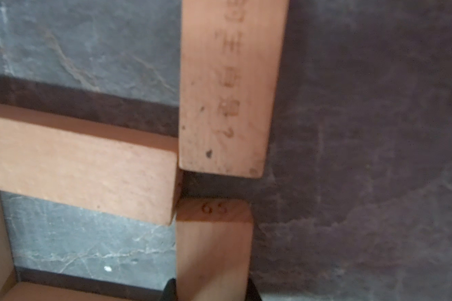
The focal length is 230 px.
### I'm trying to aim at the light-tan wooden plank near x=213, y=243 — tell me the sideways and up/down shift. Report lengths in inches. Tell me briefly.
Move the gripper 0.1 inches right and 1.3 inches up.

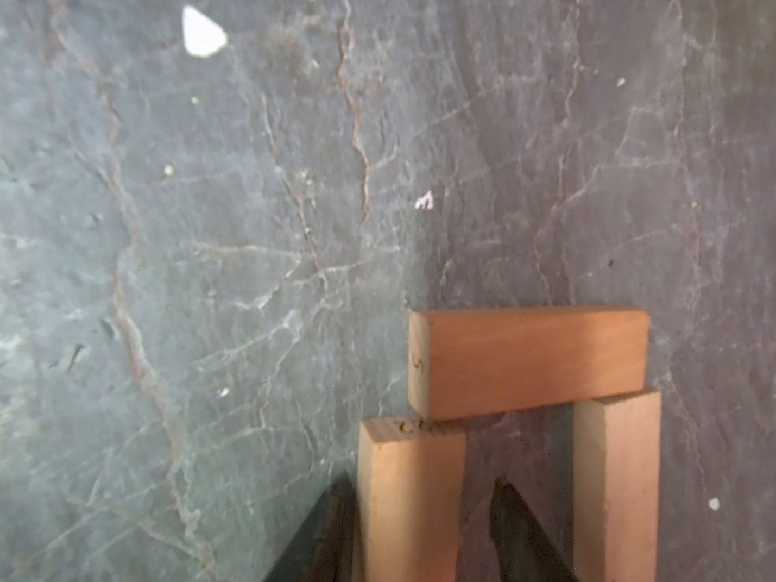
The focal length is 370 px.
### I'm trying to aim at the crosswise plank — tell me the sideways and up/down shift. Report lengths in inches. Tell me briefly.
Move the gripper 1.2 inches right and 1.2 inches up.

